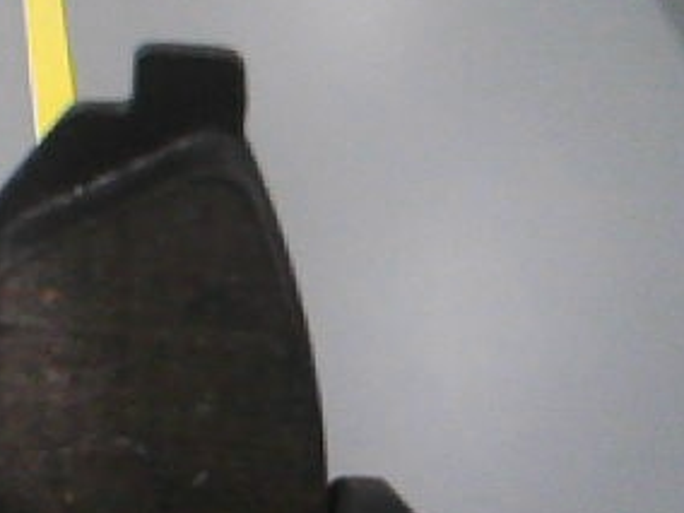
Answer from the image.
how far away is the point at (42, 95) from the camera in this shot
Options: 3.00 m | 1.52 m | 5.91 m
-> 1.52 m
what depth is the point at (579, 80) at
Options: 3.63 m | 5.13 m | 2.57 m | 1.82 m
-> 1.82 m
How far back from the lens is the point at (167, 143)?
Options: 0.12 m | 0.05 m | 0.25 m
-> 0.12 m
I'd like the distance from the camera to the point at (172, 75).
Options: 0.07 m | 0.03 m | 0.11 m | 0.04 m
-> 0.11 m
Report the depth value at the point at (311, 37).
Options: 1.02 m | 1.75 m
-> 1.75 m
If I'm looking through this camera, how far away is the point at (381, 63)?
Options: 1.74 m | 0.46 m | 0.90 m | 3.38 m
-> 1.74 m
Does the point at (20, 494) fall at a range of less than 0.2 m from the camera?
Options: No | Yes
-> Yes
